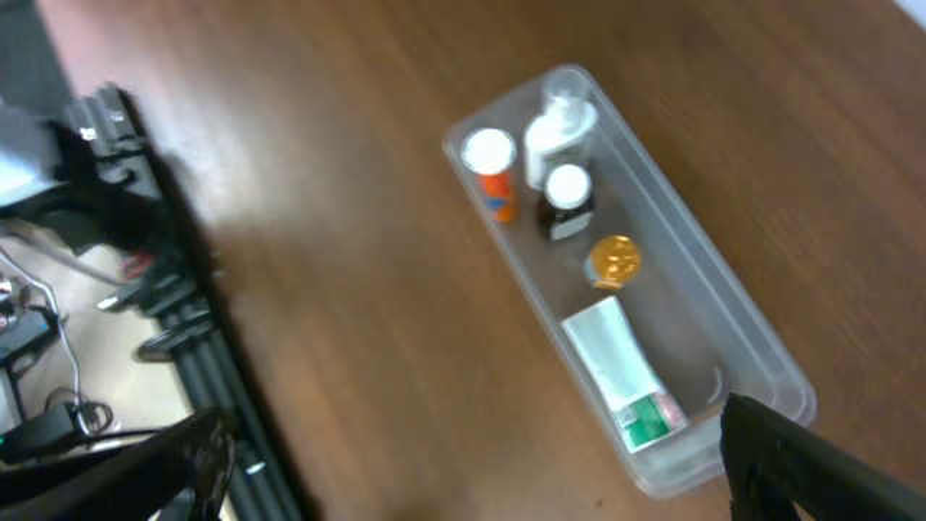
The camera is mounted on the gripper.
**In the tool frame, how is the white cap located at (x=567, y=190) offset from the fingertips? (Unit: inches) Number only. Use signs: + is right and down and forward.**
[3.1, 1.1, 10.6]

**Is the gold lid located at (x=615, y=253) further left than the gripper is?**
No.

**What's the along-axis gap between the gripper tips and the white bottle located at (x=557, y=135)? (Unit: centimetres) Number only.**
31.0

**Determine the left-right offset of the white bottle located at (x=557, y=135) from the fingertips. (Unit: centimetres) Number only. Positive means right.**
7.7

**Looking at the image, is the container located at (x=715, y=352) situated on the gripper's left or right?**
right

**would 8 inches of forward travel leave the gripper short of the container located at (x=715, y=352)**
Yes.

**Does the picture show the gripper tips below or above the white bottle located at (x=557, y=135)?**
Below.

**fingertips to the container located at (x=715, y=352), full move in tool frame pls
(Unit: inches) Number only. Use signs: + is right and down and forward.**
[9.0, 7.0, 10.8]

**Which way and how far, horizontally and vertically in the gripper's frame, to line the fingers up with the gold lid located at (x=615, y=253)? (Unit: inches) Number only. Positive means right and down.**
[5.2, 3.6]

